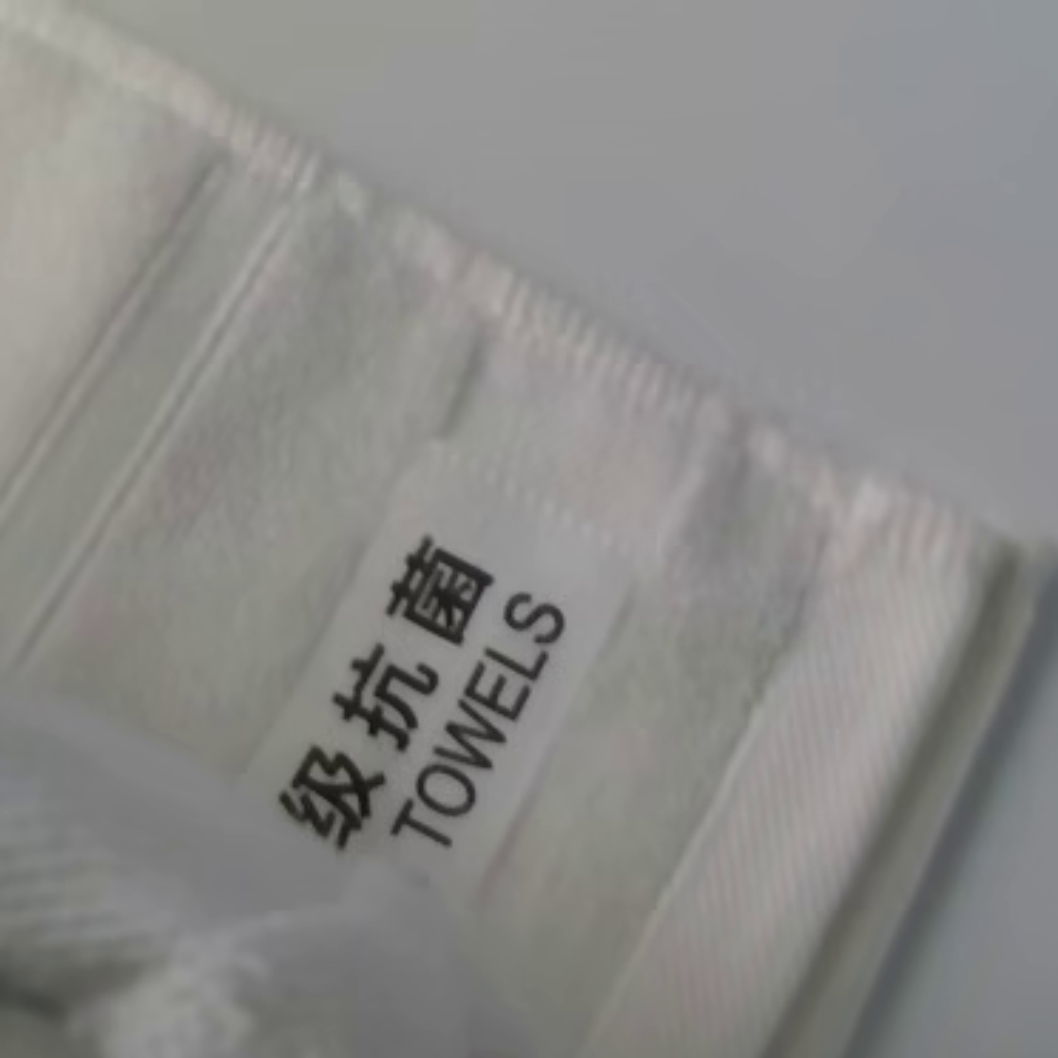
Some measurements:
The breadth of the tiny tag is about 2.9 centimetres.
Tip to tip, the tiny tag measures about 4.9 centimetres.
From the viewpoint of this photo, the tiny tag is 20.1 centimetres away.
